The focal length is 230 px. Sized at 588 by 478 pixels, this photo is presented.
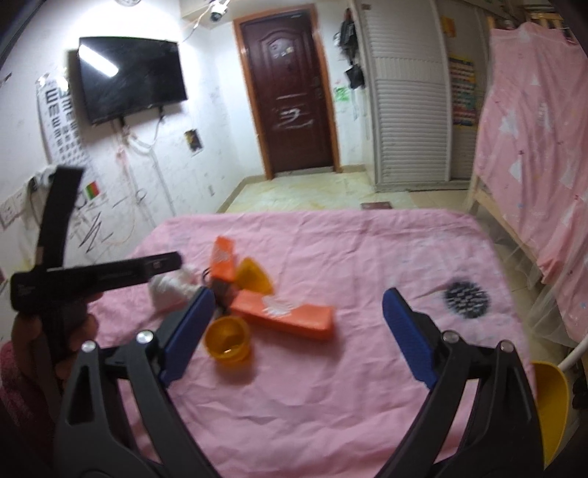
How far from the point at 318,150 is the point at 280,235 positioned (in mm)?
2399

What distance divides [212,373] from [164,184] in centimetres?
149.2

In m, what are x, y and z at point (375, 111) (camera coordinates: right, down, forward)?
(0.632, -0.979, 1.583)

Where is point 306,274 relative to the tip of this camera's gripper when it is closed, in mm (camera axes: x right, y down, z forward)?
(9, 10, 116)

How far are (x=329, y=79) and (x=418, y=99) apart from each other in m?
0.974

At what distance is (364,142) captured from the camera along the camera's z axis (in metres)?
2.144

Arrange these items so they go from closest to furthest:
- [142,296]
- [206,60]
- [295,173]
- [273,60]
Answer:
[142,296]
[206,60]
[273,60]
[295,173]

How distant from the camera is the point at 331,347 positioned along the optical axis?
0.169m

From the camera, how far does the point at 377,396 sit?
124 mm

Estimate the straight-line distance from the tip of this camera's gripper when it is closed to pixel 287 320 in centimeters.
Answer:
5.7

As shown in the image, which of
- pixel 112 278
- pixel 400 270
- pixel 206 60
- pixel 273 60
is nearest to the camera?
pixel 112 278

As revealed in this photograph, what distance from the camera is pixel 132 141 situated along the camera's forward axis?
99.2cm

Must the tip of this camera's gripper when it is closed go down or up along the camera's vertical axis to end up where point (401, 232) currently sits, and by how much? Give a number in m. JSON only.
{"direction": "up", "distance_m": 0.036}

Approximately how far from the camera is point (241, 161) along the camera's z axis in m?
2.598

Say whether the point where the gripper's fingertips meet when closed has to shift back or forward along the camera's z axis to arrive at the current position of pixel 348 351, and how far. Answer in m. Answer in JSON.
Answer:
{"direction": "forward", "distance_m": 0.033}

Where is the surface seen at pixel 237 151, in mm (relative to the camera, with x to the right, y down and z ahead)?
(-719, -960, 2521)

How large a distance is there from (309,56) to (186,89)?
1.405 meters

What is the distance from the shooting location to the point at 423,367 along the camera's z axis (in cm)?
6.2

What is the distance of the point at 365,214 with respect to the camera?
0.304 meters

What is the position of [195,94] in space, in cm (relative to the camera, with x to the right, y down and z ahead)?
(-92.4, -124.3, 162.1)

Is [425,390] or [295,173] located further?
[295,173]

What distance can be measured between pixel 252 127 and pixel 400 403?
8.750 ft

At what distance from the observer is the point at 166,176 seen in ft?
4.386

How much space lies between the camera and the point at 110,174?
860mm

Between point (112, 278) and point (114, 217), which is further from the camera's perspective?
point (114, 217)
